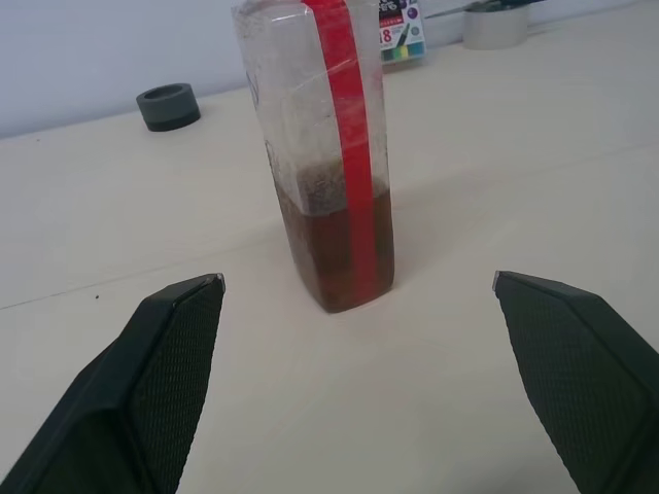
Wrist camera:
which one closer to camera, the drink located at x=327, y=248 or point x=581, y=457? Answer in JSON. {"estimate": "point x=581, y=457"}
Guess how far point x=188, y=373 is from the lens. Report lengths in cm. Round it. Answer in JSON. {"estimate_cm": 8}
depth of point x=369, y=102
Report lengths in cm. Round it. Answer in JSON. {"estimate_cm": 15}
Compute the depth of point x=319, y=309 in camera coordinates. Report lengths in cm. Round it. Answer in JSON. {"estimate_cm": 20}
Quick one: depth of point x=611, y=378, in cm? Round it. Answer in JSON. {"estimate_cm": 6}
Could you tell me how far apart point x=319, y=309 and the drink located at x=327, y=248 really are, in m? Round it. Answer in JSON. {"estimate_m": 0.04}
